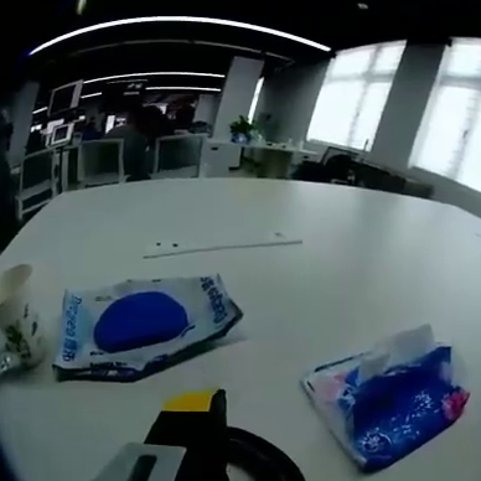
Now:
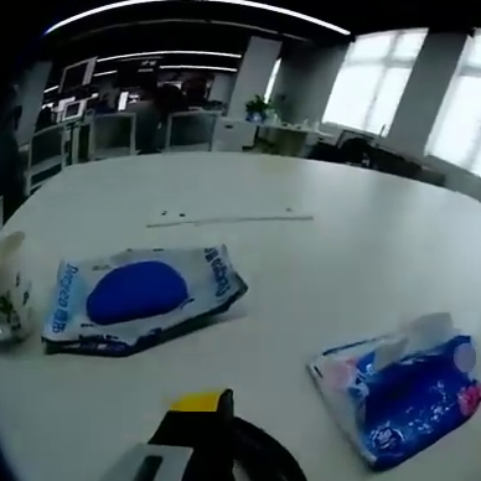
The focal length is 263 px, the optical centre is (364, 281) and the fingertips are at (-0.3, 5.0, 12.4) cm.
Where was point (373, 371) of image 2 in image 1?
[359, 383]
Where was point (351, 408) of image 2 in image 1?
[341, 418]
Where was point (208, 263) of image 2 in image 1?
[205, 292]
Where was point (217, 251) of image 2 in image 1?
[212, 280]
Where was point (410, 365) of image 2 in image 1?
[394, 376]
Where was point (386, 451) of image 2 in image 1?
[375, 454]
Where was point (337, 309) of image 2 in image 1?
[327, 328]
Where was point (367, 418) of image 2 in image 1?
[356, 425]
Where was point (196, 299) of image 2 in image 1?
[196, 326]
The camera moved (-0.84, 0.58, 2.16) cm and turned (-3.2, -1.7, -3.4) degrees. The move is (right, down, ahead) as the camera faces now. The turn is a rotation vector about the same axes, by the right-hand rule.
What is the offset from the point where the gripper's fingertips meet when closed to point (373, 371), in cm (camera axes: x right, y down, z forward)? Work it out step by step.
Same point in image 1: (359, 383)
Lens distortion: too large to triangulate
Depth ≈ 15.8 cm
Right of the camera ≈ 0.6 cm
Down from the camera ≈ 5.6 cm
From the fingertips = (right, down, depth) - fingertips = (0.6, 5.6, 15.8) - (-0.3, 5.0, 12.4) = (0.9, 0.6, 3.4) cm
Between the fingers? no
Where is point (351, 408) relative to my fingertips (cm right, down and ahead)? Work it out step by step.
Same point in image 1: (341, 418)
Lens distortion: too large to triangulate
Depth ≈ 15.4 cm
Right of the camera ≈ -0.8 cm
Down from the camera ≈ 8.1 cm
From the fingertips = (right, down, depth) - fingertips = (-0.8, 8.1, 15.4) - (-0.3, 5.0, 12.4) = (-0.5, 3.1, 3.0) cm
Between the fingers? no
